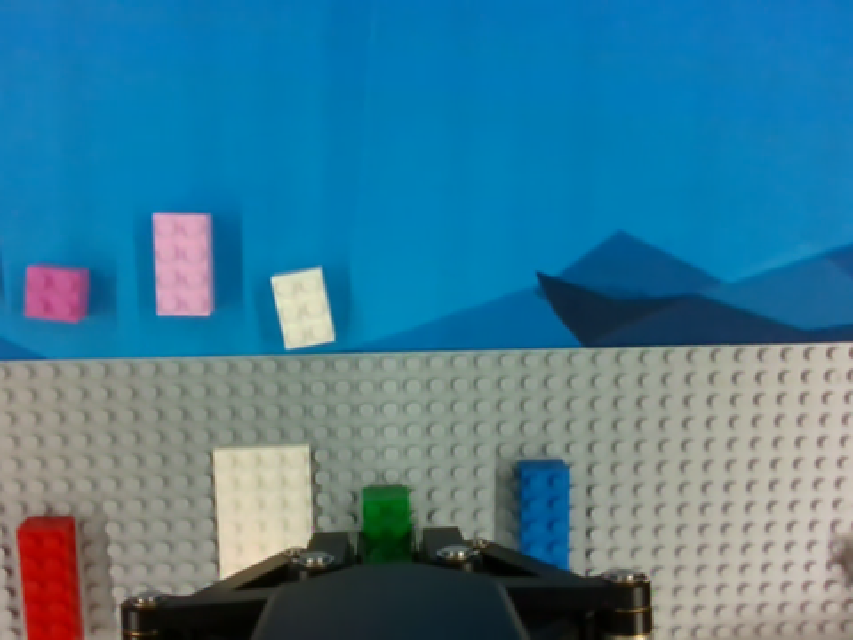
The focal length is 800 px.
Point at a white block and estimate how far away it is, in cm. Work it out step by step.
Pixel: (263, 477)
Edges: (217, 513), (310, 509)
Size in the image = √((310 - 217)² + (513 - 509)²) = 93 px
True size ≈ 3.2 cm
Depth = focal length × true size / size in the image = 800 × 3.2 / 93 = 27.5 cm
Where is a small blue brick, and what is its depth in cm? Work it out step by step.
Pixel: (542, 473)
Edges: (519, 515), (569, 515)
Size in the image = 569 - 519 = 50 px
True size ≈ 1.7 cm
Depth = focal length × true size / size in the image = 800 × 1.7 / 50 = 27.2 cm
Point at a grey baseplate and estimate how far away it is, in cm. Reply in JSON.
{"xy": [717, 438], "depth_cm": 27.8}
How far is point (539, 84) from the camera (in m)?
0.25
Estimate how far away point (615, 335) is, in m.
0.27
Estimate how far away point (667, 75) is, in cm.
25.4
